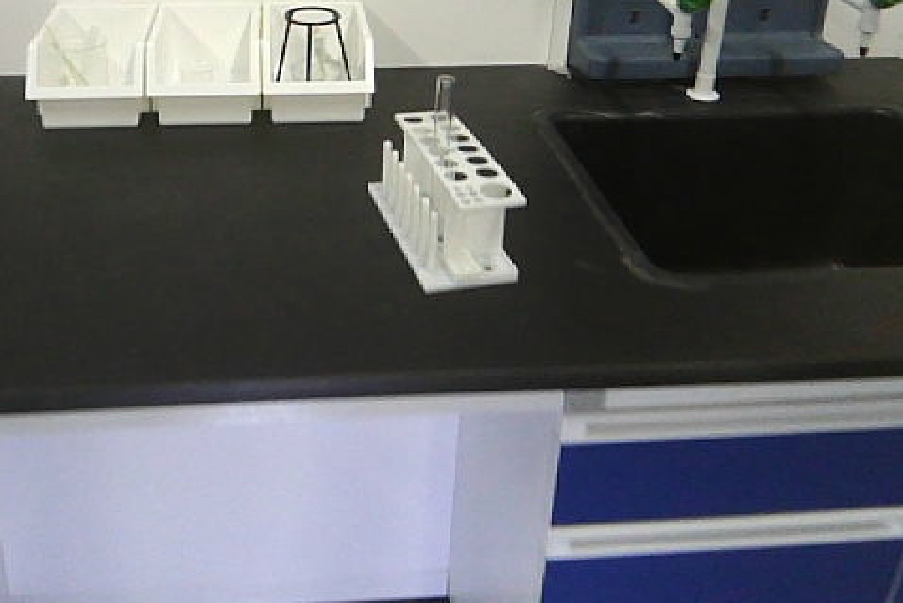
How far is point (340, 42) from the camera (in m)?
1.47
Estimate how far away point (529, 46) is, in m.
1.51
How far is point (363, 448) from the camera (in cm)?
137.4
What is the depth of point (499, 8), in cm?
148.1
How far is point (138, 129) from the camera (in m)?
1.29
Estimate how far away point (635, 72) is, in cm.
142.8
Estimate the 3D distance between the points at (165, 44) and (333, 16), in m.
0.26
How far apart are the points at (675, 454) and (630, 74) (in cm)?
65.4
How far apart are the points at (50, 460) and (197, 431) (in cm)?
21.5
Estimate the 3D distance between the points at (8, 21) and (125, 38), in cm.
18.5
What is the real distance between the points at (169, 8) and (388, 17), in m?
0.34
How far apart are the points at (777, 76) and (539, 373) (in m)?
0.82
